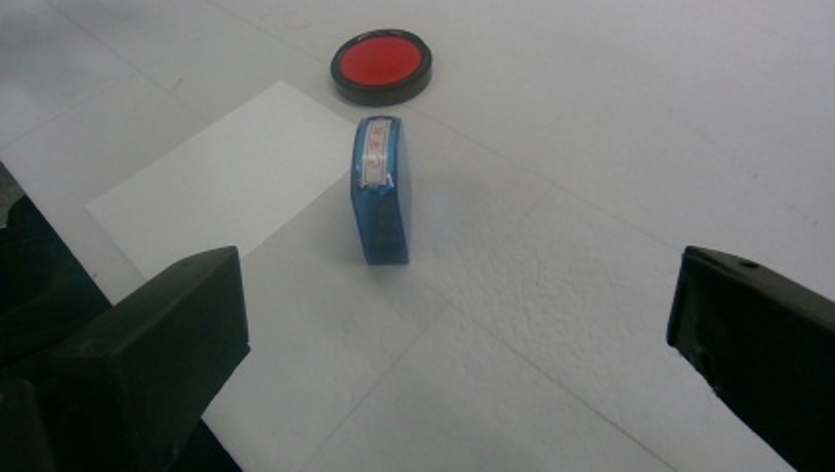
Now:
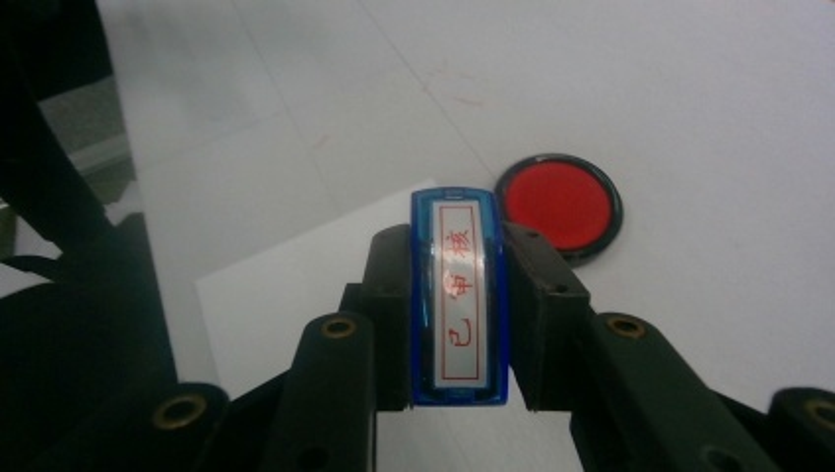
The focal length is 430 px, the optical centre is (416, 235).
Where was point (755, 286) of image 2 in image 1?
[534, 74]
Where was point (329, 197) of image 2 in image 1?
[196, 116]
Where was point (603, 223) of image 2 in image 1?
[417, 60]
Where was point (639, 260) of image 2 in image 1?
[452, 83]
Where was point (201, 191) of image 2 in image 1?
[72, 145]
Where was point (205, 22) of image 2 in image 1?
[33, 29]
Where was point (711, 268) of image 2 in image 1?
[503, 73]
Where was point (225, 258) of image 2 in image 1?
[111, 182]
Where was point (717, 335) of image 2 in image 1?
[517, 107]
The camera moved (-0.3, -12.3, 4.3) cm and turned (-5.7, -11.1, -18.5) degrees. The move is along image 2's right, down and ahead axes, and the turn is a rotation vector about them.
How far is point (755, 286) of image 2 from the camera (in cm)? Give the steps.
Match in image 1: (534, 74)
Lens distortion: small
Corrected for the turn = (534, 74) rotated by (5.7, 11.1, 18.5) degrees = (696, 74)
Shift in y = 74 - 286 = -212 px
Pixels from centre = 74 - 235 = -161 px
Depth = (focal length * move down - pixels from centre * move ahead) / shift = (430 * (-12.3) - (-161) * 4.3) / (-212) = (-5289 - (-692.3)) / (-212) = -4596.7 / (-212) = 21.7 cm
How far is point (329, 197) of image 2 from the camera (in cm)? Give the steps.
Match in image 1: (196, 116)
Lens distortion: small
Corrected for the turn = (196, 116) rotated by (5.7, 11.1, 18.5) degrees = (338, 29)
Shift in y = 29 - 197 = -168 px
Pixels from centre = 29 - 235 = -206 px
Depth = (focal length * move down - pixels from centre * move ahead) / shift = (430 * (-12.3) - (-206) * 4.3) / (-168) = (-5289 - (-885.8)) / (-168) = -4403.2 / (-168) = 26.2 cm
